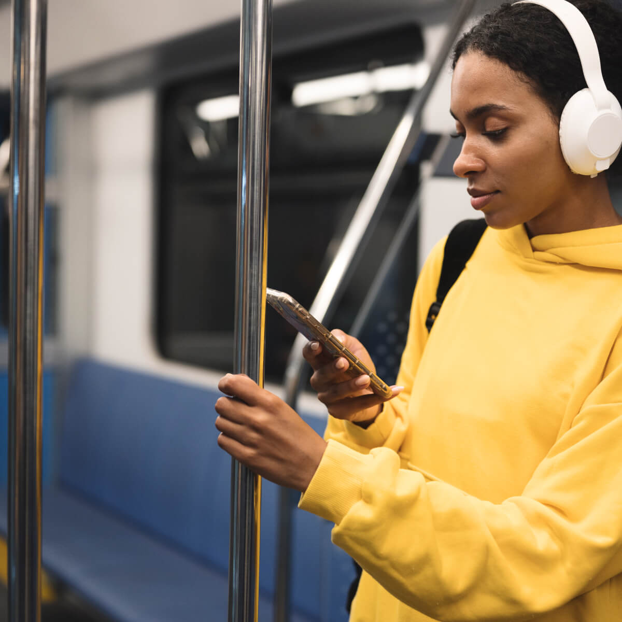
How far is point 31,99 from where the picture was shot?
35.2 inches

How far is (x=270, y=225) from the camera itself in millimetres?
4660

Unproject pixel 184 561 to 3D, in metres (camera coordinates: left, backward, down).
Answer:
(0.49, -2.96, 0.98)

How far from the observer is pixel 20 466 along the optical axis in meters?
0.90

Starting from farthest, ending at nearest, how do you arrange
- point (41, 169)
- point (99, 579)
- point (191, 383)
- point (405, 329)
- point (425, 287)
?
1. point (191, 383)
2. point (99, 579)
3. point (405, 329)
4. point (425, 287)
5. point (41, 169)

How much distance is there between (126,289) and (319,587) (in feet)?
7.85

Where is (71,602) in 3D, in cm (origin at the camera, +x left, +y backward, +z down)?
(103, -328, 125)

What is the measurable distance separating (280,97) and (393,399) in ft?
9.41

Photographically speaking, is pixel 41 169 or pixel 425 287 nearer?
pixel 41 169

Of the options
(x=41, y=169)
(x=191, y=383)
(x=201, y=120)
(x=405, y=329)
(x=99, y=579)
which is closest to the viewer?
(x=41, y=169)

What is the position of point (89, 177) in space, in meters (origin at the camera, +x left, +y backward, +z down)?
(1.29, -4.45, -0.78)

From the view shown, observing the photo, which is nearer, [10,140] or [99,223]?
[10,140]

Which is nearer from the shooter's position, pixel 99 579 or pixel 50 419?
pixel 99 579

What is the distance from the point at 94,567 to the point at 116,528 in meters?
0.62

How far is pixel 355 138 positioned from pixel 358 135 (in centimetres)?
3

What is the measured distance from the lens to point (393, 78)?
122 inches

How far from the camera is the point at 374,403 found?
888mm

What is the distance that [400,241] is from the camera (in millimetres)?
1875

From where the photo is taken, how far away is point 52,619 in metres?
3.15

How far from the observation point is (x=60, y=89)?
4367 mm

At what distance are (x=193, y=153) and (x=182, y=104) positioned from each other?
27cm

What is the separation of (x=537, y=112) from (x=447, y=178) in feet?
3.11

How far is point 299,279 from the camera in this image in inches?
189
